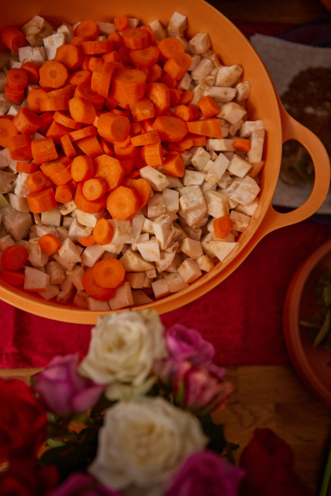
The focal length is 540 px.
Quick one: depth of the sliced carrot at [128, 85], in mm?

Roughly 459mm.

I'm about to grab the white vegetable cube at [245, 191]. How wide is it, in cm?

Just about 1.8cm.

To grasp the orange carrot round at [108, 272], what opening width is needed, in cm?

2.5cm wide.

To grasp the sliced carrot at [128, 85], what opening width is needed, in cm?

It measures about 3.1cm.

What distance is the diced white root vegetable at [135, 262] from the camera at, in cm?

46.2cm, roughly.

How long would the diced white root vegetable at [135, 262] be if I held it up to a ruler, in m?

Maybe 0.030m.

